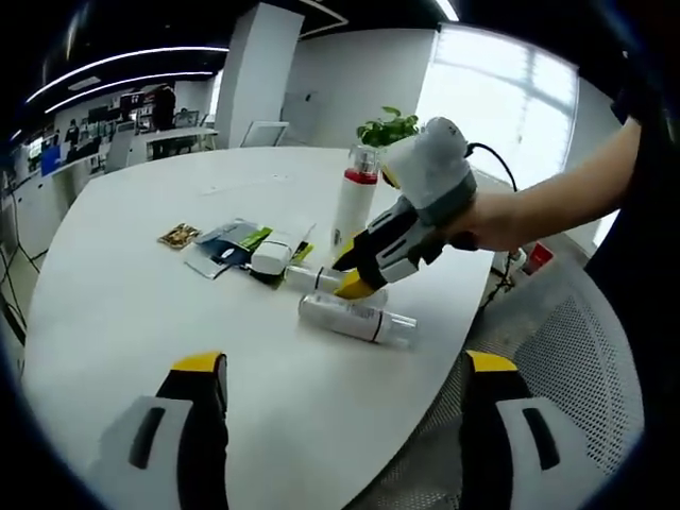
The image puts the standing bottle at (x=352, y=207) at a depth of 29.9 cm.
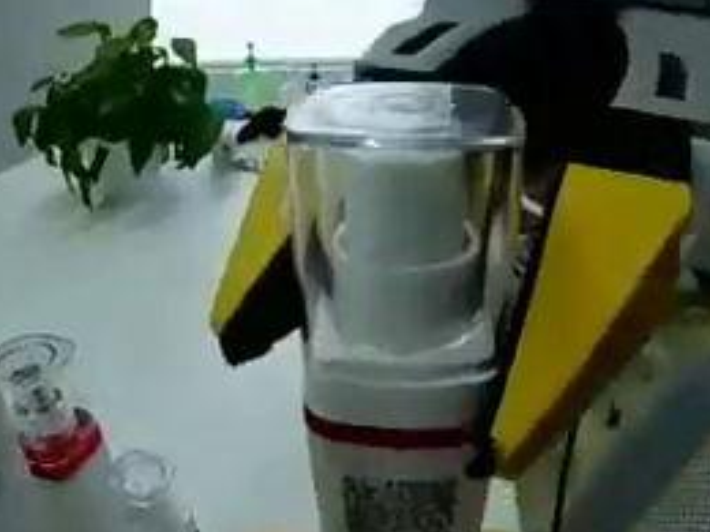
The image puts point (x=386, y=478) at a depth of 7.3 cm.
